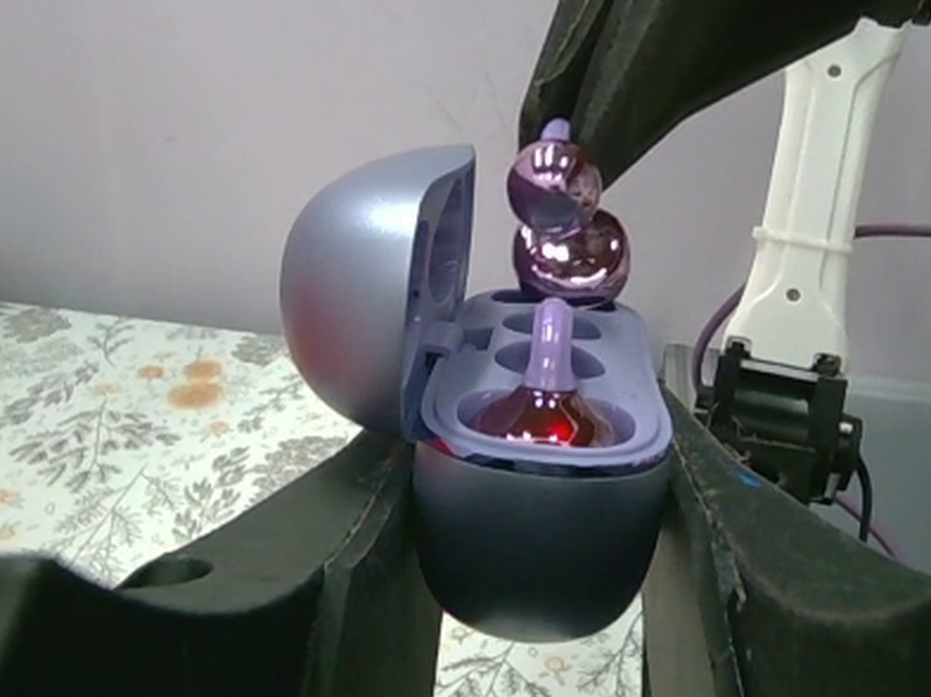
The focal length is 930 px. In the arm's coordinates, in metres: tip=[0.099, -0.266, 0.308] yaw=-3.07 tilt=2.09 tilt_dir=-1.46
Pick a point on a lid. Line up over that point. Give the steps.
Lid: at (377, 247)
Going straight down, the gripper lands at: (543, 398)
Offset right in the picture ≈ -0.018 m
Offset up in the picture ≈ -0.045 m, after correcting for the viewing angle (in raw pixels, the point is above the landing spot)
Picture right, in the arm's axes = (cos(yaw), sin(yaw)) = (cos(-3.07), sin(-3.07)) = (-0.997, -0.072)
Picture up, in the arm's axes = (-sin(yaw), cos(yaw)) = (0.072, -0.997)
Move = offset right * picture right + offset up * picture up = -0.018 * (-0.997, -0.072) + (-0.045) * (0.072, -0.997) = (0.015, 0.046) m
Target = tip + move = (0.099, -0.266) + (0.015, 0.046) = (0.114, -0.220) m
Distance to move = sqrt(0.015^2 + 0.046^2) = 0.048 m
Lined up before the move (within 0.02 m)? 0.048 >= 0.02, so no
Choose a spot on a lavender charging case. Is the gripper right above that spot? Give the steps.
Lavender charging case: at (536, 536)
Going straight down, the gripper lands at: (543, 398)
Offset right in the picture ≈ -0.001 m
Offset up in the picture ≈ -0.059 m
Picture right, in the arm's axes = (cos(yaw), sin(yaw)) = (cos(-3.07), sin(-3.07)) = (-0.997, -0.072)
Picture up, in the arm's axes = (-sin(yaw), cos(yaw)) = (0.072, -0.997)
Move = offset right * picture right + offset up * picture up = -0.001 * (-0.997, -0.072) + (-0.059) * (0.072, -0.997) = (-0.003, 0.059) m
Target = tip + move = (0.099, -0.266) + (-0.003, 0.059) = (0.096, -0.207) m
Distance to move = sqrt((-0.003)^2 + 0.059^2) = 0.059 m
Lined up (within 0.02 m)? 0.059 >= 0.02, so no
